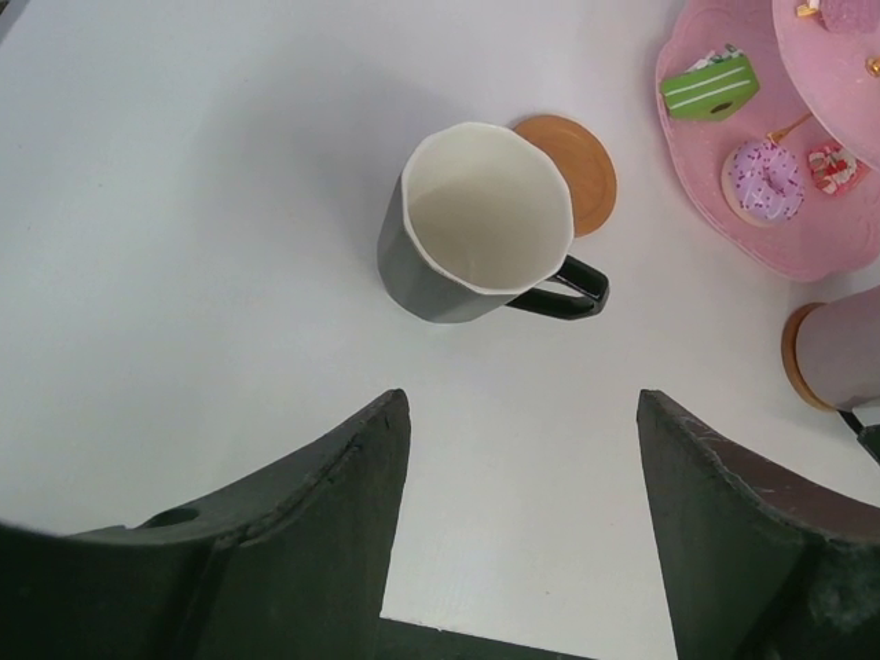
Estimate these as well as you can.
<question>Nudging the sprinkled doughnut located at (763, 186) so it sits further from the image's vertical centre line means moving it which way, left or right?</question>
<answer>right</answer>
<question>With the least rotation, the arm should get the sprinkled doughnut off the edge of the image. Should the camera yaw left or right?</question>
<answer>left</answer>
